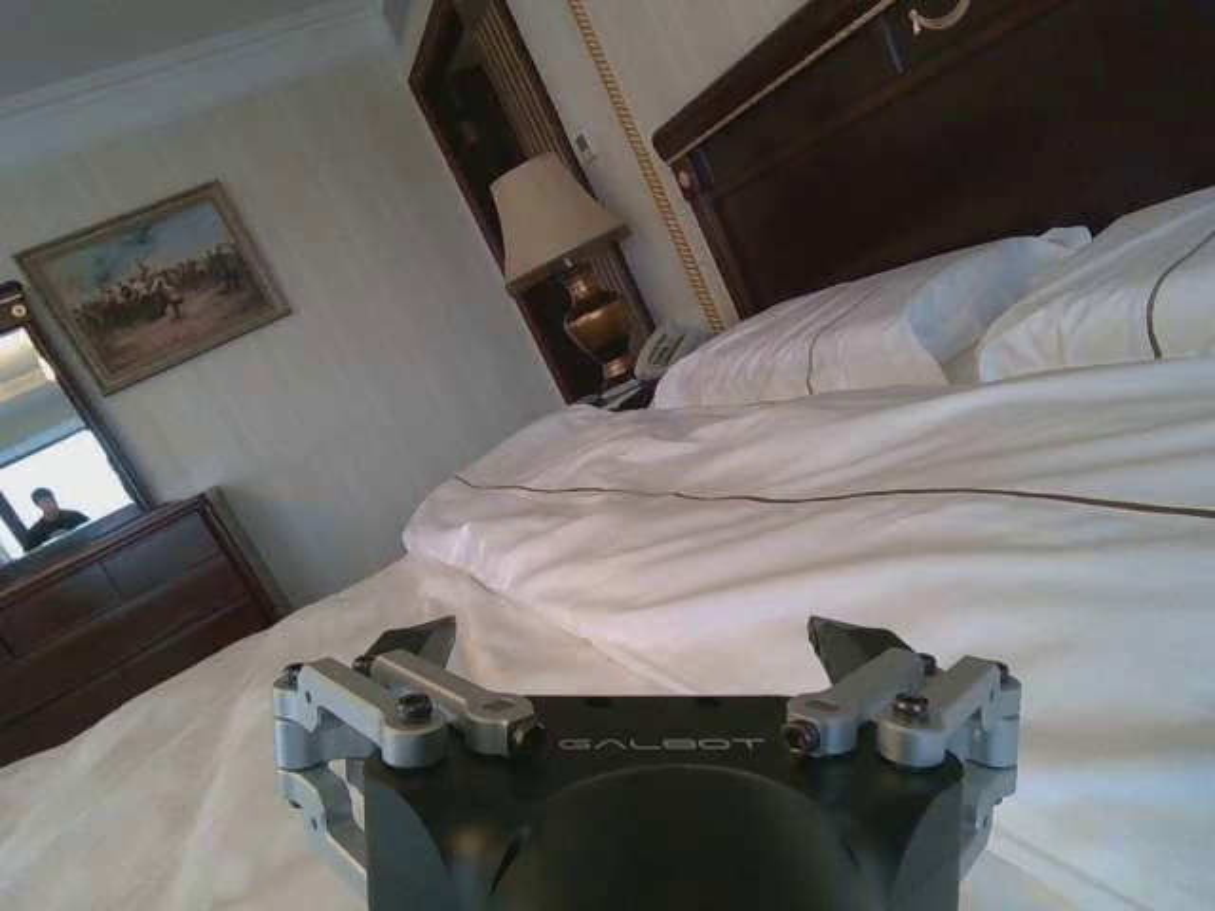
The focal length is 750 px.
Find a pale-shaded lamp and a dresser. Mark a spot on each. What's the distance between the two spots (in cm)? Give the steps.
Pale-shaded lamp: at (555, 226), depth ≈ 216.3 cm
Dresser: at (133, 606), depth ≈ 258.9 cm
Difference across the image ≈ 192.1 cm
Depth difference = 258.9 - 216.3 = 42.6 cm
Total distance = sqrt(difference across the image^2 + depth difference^2) = sqrt(192.1^2 + 42.6^2) = 196.8 cm
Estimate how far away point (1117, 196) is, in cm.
107.6
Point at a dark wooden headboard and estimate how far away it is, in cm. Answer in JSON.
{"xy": [862, 147], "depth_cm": 140.8}
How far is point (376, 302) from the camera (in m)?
3.331
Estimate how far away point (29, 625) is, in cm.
247.3
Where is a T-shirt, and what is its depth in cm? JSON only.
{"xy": [69, 520], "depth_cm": 287.9}
